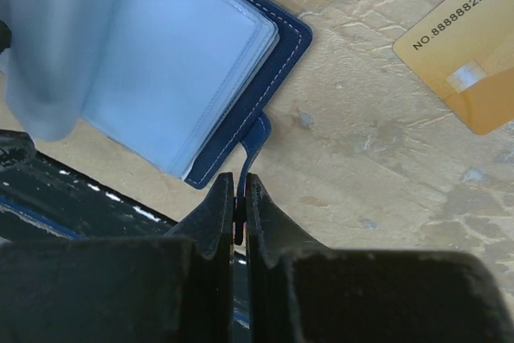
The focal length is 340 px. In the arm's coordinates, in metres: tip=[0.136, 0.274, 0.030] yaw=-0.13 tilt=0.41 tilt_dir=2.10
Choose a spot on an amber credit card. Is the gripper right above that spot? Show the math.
Amber credit card: at (459, 48)
Going straight down, the gripper lands at: (250, 160)
Offset right in the picture ≈ 0.074 m
Offset up in the picture ≈ 0.059 m
Picture right, in the arm's axes = (cos(yaw), sin(yaw)) = (cos(-0.13), sin(-0.13)) = (0.992, -0.130)
Picture up, in the arm's axes = (-sin(yaw), cos(yaw)) = (0.130, 0.992)
Move = offset right × picture right + offset up × picture up = 0.074 × (0.992, -0.130) + 0.059 × (0.130, 0.992) = (0.081, 0.049) m
Target = tip + move = (0.136, 0.274) + (0.081, 0.049) = (0.217, 0.323) m
Length of the move = √(0.081² + 0.049²) = 0.095 m
Lined up (within 0.02 m)? 0.095 ≥ 0.02, so no
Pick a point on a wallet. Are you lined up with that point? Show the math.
Wallet: at (139, 40)
Going straight down, the gripper lands at: (250, 160)
Offset right in the picture ≈ -0.043 m
Offset up in the picture ≈ 0.057 m
Picture right, in the arm's axes = (cos(yaw), sin(yaw)) = (cos(-0.13), sin(-0.13)) = (0.992, -0.130)
Picture up, in the arm's axes = (-sin(yaw), cos(yaw)) = (0.130, 0.992)
Move = offset right × picture right + offset up × picture up = -0.043 × (0.992, -0.130) + 0.057 × (0.130, 0.992) = (-0.035, 0.062) m
Target = tip + move = (0.136, 0.274) + (-0.035, 0.062) = (0.101, 0.336) m
Length of the move = √((-0.035)² + 0.062²) = 0.071 m
Lined up (within 0.02 m)? 0.071 ≥ 0.02, so no
